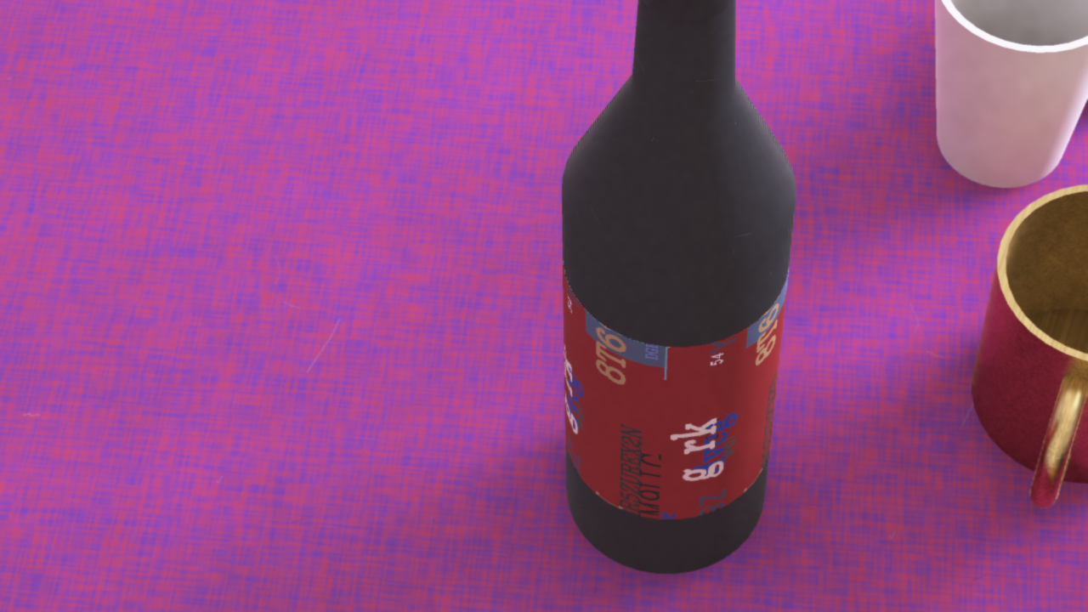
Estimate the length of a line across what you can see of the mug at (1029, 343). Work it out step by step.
Actual size ≈ 10.3 cm
Opposite edges: (1029, 204), (1029, 468)
Apparent size = 468 - 204 = 264 px
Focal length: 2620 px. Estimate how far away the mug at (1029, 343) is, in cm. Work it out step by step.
Depth = focal length × actual size / apparent size = 2620 × 10.3 / 264 = 102.2 cm
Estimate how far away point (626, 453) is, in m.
0.917
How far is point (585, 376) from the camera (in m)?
0.899
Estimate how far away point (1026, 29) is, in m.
1.081
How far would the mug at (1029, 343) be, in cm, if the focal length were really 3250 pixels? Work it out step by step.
Depth = focal length × actual size / apparent size = 3250 × 10.3 / 264 = 126.8 cm
